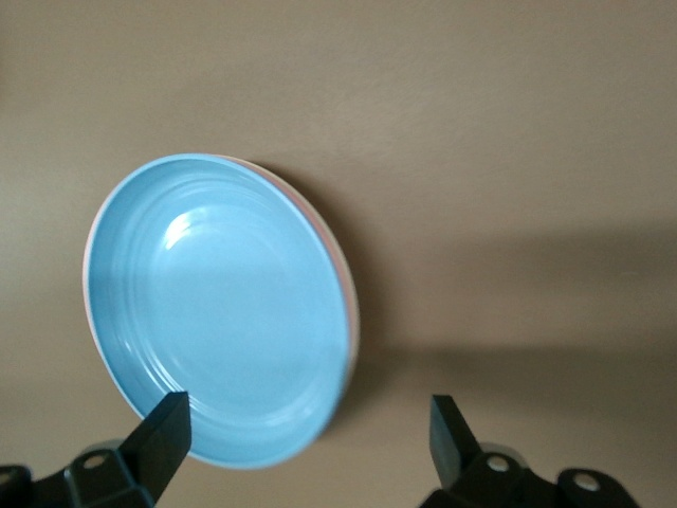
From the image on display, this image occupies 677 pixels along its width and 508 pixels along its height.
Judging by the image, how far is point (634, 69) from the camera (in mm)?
192

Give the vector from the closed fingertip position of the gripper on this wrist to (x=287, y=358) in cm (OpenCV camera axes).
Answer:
(-2.5, 0.7, 10.4)

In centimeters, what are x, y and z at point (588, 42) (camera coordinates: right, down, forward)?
(12.0, -10.3, 19.6)

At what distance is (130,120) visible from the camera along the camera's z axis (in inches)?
11.89

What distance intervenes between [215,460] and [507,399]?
18.9 cm

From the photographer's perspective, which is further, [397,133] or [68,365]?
[68,365]

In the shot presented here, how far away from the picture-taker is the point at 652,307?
20.6cm

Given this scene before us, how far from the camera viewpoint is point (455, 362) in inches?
9.71

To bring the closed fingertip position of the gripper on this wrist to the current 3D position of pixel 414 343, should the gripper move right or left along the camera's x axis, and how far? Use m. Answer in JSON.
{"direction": "right", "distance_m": 0.056}

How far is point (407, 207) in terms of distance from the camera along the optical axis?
24.1 cm

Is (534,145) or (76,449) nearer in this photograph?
(534,145)

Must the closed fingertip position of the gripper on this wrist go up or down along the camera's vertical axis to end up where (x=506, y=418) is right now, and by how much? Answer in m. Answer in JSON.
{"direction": "down", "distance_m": 0.037}

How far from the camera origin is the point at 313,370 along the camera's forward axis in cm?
25.4

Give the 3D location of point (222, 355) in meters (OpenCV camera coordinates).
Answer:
(-0.084, 0.070, 0.290)

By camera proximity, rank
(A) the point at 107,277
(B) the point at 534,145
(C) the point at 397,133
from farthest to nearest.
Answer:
(A) the point at 107,277 > (C) the point at 397,133 > (B) the point at 534,145

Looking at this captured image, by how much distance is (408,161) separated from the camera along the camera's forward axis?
0.236 meters

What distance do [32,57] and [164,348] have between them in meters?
0.257

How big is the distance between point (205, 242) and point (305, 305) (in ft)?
0.275

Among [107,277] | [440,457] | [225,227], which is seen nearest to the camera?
[440,457]

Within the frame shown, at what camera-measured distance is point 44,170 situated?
0.344 m

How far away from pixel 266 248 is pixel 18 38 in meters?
0.279

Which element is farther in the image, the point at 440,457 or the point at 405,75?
the point at 405,75

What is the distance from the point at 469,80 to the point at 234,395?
0.249m

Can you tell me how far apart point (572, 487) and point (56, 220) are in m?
0.401

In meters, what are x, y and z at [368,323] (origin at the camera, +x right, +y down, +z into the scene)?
(0.018, 0.043, 0.261)

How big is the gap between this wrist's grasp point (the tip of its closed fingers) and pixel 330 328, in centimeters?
8.3

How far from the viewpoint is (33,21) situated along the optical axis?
31.9 cm
